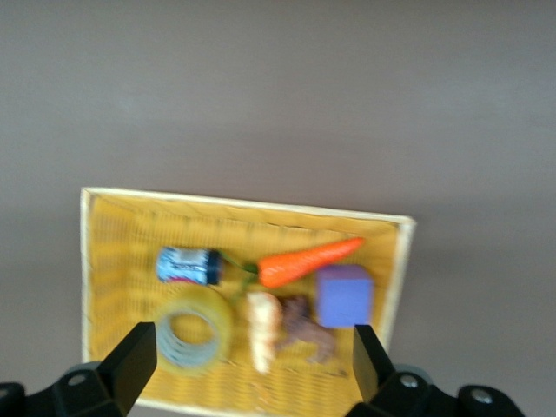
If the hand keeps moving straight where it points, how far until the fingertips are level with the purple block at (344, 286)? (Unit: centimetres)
24 centimetres

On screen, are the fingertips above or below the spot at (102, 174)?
Below

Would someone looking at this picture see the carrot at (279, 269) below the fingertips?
No

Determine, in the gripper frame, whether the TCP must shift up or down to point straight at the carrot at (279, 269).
Down

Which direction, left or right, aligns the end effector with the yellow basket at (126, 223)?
Left

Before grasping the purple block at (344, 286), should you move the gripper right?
Yes

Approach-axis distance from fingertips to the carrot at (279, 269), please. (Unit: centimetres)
27 centimetres

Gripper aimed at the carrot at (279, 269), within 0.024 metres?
No

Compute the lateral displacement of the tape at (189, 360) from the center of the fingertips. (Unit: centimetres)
Left: 11 centimetres

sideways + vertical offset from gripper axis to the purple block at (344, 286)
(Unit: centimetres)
Right: 9 centimetres; down: 6 centimetres

